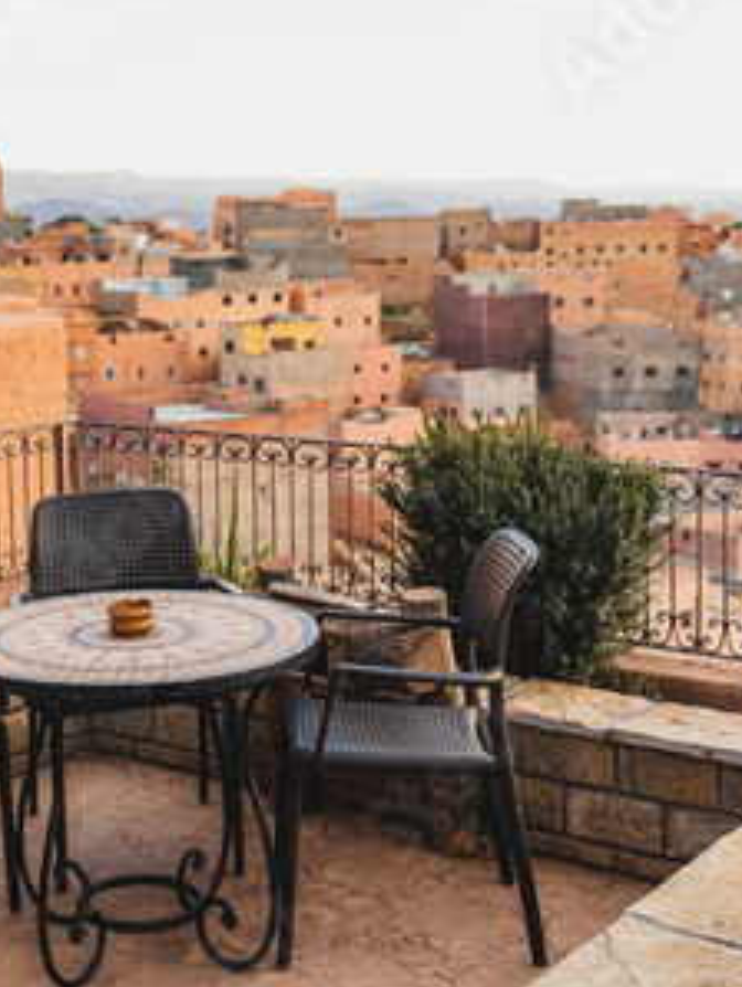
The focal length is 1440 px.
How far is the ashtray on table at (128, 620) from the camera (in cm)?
343.9
